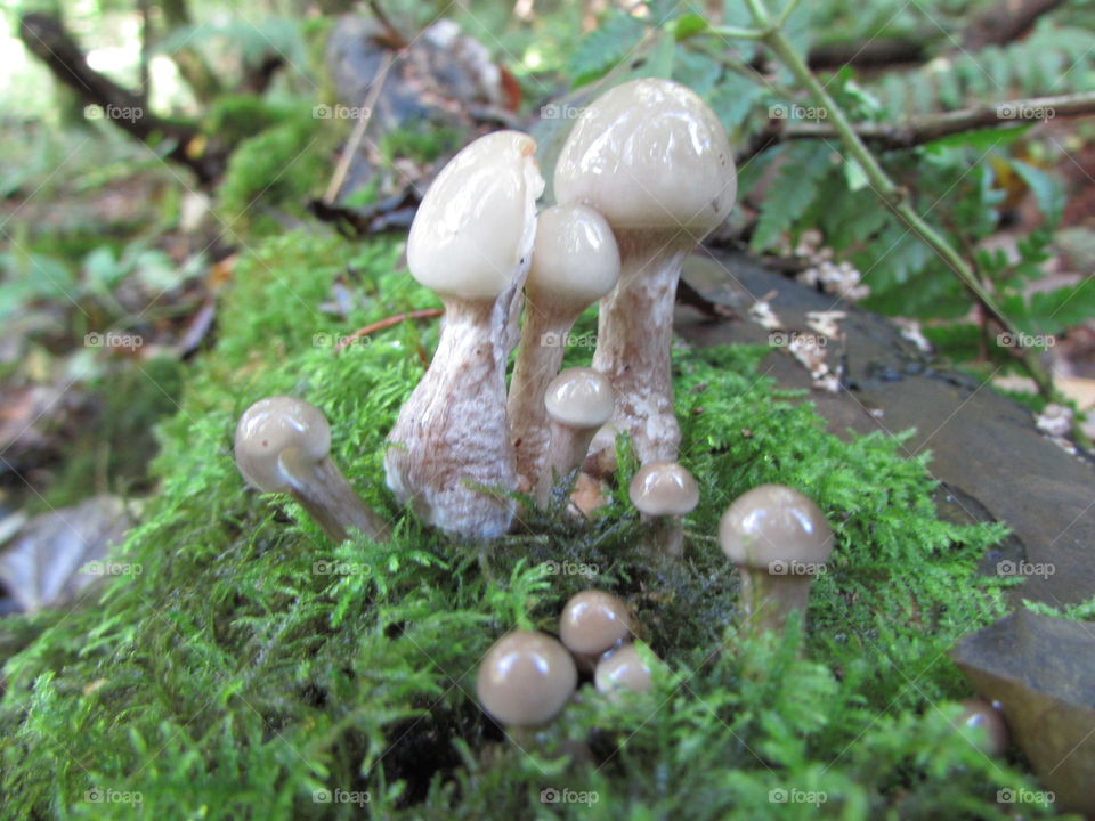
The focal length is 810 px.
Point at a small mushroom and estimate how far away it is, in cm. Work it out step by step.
Location: (473, 336)
Edges: (449, 531), (491, 135)
Span in the image = √((491 - 449)² + (531 - 135)²) = 398 px
Actual span ≈ 5.0 cm
Distance from the camera = focal length × actual span / span in the image = 810 × 5.0 / 398 = 10.2 cm
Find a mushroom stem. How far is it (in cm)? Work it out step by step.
Location: (640, 347)
Edges: (610, 472), (649, 230)
Span in the image = √((649 - 610)² + (472 - 230)²) = 245 px
Actual span ≈ 3.5 cm
Distance from the camera = focal length × actual span / span in the image = 810 × 3.5 / 245 = 11.6 cm
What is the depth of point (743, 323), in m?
0.157
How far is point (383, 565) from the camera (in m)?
0.100
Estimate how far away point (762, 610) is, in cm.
8.9
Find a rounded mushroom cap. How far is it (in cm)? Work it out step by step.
Location: (650, 159)
Edges: (568, 140), (735, 179)
Span in the image = √((735 - 568)² + (179 - 140)²) = 171 px
Actual span ≈ 2.1 cm
Distance from the camera = focal length × actual span / span in the image = 810 × 2.1 / 171 = 9.9 cm
